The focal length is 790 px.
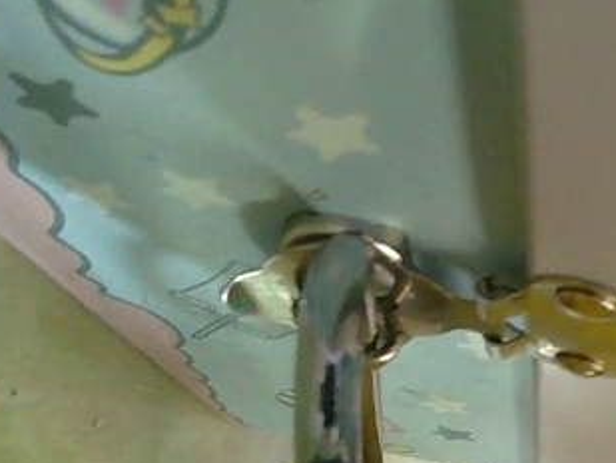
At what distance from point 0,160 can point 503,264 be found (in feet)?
0.158

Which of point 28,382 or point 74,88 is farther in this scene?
point 28,382

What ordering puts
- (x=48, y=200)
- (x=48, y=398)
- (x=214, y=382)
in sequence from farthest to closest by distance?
(x=214, y=382) > (x=48, y=398) > (x=48, y=200)

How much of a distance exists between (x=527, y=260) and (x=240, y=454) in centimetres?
10.7

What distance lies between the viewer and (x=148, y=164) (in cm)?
7.1

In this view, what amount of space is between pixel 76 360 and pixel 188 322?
1.6cm

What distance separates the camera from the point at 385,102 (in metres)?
0.056

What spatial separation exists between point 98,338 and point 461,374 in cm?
5.0

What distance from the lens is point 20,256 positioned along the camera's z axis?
0.095m

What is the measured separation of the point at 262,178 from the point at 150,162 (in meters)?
0.010

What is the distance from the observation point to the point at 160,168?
72 millimetres

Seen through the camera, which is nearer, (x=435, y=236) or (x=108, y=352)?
(x=435, y=236)

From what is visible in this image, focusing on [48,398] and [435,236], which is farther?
[48,398]

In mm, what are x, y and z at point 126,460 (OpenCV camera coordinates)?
(-28, 35, 121)

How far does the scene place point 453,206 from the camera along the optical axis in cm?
6.5

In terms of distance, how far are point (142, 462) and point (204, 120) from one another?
0.260 ft

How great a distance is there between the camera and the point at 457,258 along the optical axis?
2.86 inches

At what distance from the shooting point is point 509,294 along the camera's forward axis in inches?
2.78

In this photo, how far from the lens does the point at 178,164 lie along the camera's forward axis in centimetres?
7.0

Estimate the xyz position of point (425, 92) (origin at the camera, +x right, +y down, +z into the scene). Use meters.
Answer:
(0.008, -0.010, 0.054)

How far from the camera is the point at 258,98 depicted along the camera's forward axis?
0.059 m

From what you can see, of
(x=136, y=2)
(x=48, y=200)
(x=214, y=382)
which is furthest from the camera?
(x=214, y=382)

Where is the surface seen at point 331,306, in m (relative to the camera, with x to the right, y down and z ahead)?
(0.002, 0.006, 0.068)
